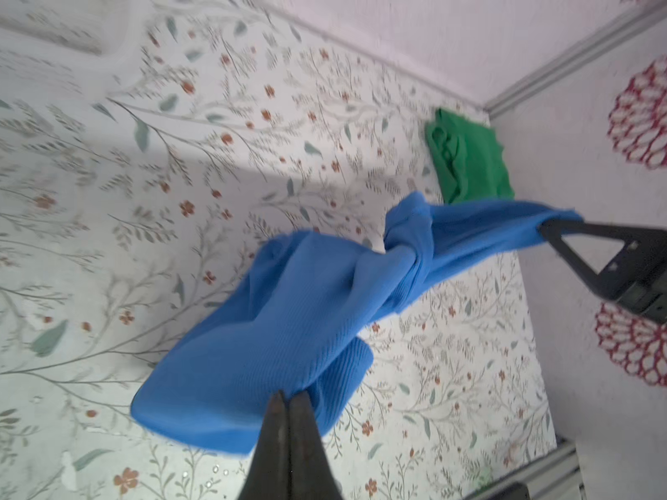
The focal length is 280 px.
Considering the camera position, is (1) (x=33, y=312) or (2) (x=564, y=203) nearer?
(1) (x=33, y=312)

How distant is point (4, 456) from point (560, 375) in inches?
35.85

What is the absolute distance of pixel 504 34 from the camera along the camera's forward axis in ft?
2.021

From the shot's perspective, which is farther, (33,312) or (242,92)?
(242,92)

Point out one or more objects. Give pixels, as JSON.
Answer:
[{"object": "blue cloth", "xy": [282, 338]}]

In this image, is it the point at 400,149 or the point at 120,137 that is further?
the point at 400,149

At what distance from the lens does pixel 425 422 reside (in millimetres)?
447

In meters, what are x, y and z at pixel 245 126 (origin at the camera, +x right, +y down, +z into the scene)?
(-0.121, -0.158, 0.365)

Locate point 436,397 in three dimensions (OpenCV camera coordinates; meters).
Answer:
(0.156, 0.216, 0.469)

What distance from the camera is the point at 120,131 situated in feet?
0.898

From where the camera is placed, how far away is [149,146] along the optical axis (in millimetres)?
288

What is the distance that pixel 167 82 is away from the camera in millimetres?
314

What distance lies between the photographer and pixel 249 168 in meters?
0.356

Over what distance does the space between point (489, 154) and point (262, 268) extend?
562mm

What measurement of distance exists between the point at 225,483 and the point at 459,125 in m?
0.670

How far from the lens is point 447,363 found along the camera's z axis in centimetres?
50.0

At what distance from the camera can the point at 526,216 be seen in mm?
321

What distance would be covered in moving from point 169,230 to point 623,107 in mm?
852
